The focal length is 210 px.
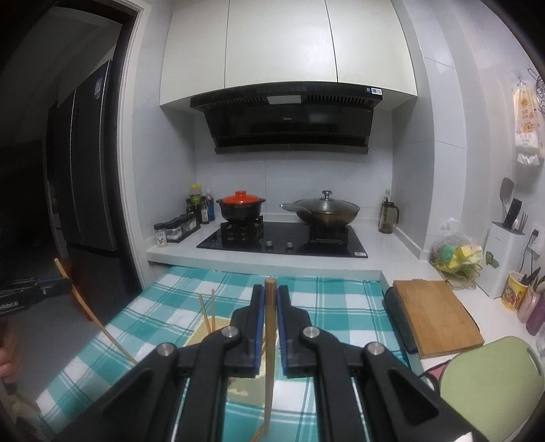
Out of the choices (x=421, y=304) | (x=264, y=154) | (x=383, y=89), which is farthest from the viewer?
(x=264, y=154)

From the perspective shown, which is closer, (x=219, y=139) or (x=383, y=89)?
(x=383, y=89)

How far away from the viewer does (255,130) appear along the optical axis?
3.316ft

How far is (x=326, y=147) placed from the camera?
111.6 cm

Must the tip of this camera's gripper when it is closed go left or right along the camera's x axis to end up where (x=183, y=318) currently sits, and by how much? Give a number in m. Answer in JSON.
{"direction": "left", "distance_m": 0.259}

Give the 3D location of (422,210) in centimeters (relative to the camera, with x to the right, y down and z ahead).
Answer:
(66.3, -10.5, 72.1)

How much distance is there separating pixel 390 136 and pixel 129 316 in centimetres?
153.6

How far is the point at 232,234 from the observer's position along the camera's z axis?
39.78 inches

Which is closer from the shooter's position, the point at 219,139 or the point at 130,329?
the point at 130,329

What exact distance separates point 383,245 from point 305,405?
800mm

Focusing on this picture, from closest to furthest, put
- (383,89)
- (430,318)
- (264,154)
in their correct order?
(430,318)
(383,89)
(264,154)

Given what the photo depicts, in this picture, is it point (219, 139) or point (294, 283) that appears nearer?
point (294, 283)

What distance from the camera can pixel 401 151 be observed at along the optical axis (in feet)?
2.98

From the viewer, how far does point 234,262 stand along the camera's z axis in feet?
2.60

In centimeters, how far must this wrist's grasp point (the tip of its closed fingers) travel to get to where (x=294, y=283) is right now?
63.1

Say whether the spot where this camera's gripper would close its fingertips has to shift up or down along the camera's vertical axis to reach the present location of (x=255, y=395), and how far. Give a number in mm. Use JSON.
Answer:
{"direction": "down", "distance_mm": 250}

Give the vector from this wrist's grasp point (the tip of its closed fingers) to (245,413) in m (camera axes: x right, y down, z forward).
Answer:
(-0.047, 0.307, 0.163)

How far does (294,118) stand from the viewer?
93.2 centimetres

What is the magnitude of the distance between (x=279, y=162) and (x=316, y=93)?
20.66 inches

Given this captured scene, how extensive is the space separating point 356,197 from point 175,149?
110.4 cm

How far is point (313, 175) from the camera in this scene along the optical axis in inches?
46.73

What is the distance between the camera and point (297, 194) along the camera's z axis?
4.090 feet

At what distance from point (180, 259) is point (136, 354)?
494 millimetres

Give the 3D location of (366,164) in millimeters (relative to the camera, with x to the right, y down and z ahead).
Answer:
(575, -422, 1094)

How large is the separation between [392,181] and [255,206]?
32.62 inches

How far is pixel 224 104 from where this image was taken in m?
0.86

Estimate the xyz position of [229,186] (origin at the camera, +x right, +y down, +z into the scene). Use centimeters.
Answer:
(-25.5, -31.5, 130.5)
